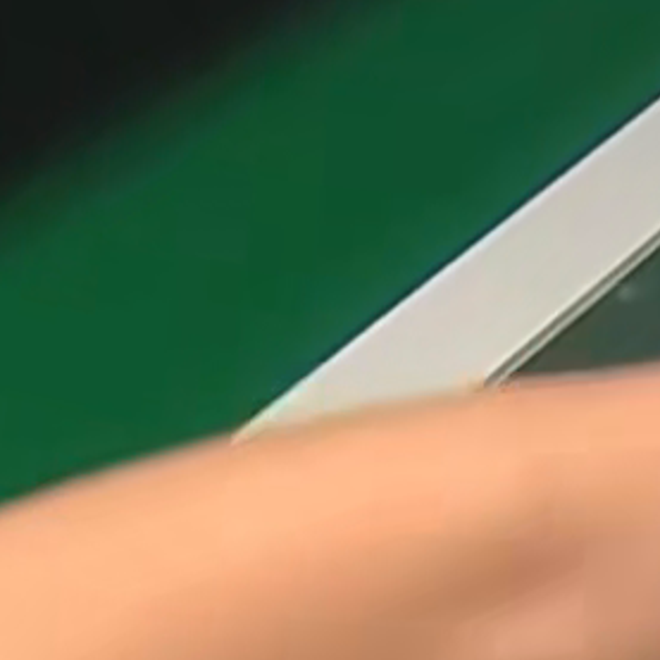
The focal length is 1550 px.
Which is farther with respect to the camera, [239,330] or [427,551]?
[239,330]

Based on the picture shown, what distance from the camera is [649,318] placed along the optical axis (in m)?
0.477

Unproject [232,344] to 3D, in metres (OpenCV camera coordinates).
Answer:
(-0.070, 0.011, 1.135)

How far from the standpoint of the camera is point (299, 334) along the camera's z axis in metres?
1.158

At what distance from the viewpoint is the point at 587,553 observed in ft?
0.802

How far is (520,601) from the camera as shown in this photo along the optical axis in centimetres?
24.6

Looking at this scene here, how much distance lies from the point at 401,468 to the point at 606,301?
22.8 centimetres

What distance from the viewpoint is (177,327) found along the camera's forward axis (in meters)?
1.093

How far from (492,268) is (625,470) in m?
0.263

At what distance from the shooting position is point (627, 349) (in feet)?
1.567

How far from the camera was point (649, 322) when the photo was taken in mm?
477

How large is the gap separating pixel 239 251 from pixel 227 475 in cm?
80.6

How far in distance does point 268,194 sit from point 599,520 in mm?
770

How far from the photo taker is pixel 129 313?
106.8 centimetres

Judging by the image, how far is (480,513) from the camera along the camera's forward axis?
24.6 cm

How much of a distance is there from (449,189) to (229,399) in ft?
0.782

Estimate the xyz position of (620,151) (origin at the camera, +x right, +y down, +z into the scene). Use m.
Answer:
(0.097, -0.060, 0.516)

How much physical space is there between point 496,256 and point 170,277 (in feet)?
1.899

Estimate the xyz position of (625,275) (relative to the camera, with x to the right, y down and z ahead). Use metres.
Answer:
(0.091, -0.017, 0.474)
